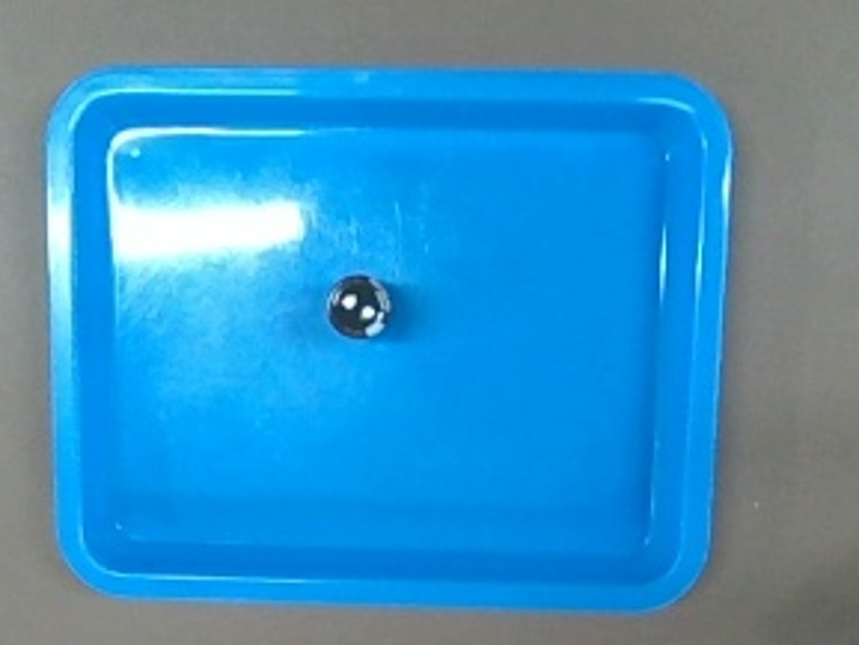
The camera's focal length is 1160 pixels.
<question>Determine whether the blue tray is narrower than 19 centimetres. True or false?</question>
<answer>false</answer>
